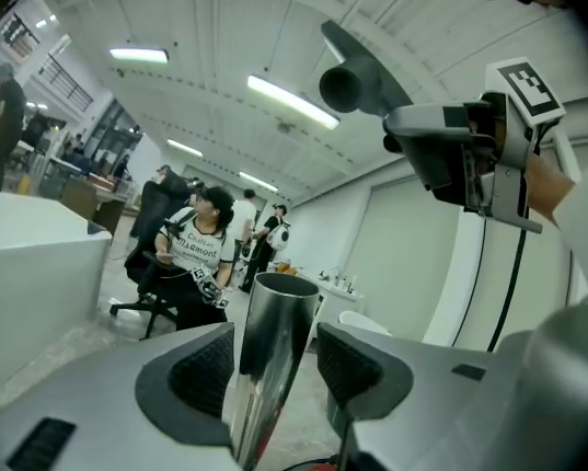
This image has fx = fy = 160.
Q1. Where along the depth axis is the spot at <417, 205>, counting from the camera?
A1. 1.85 m.

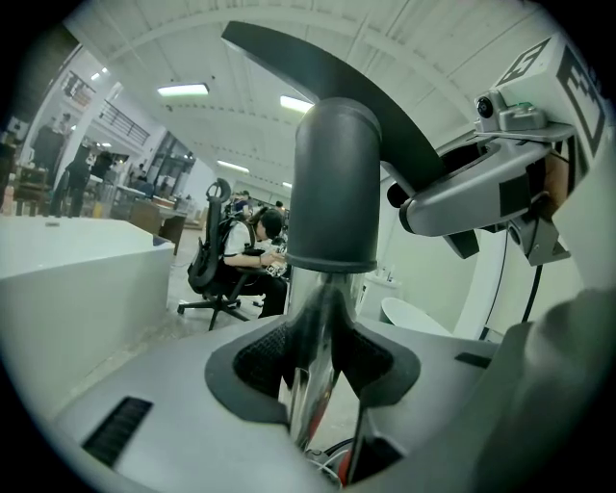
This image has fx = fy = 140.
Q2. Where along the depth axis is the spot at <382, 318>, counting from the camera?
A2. 0.91 m.

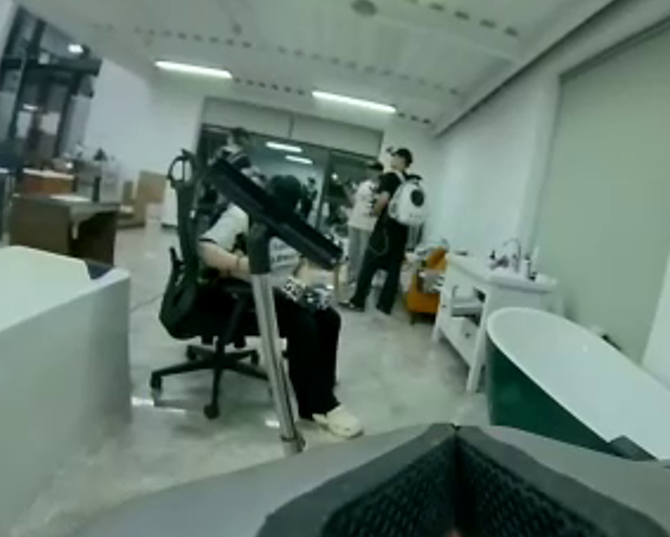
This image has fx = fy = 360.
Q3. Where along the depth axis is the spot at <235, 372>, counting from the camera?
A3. 2.09 m.

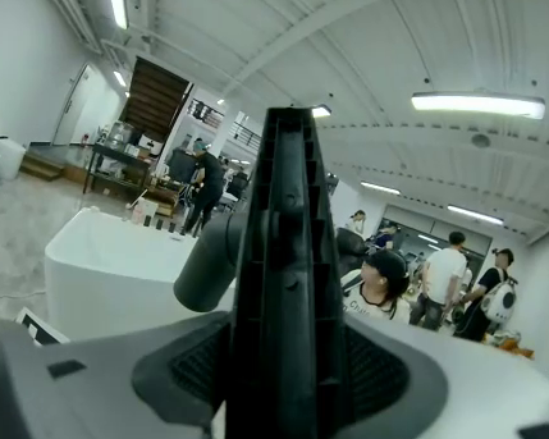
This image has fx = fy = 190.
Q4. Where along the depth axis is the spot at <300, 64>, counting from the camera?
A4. 2.11 m.

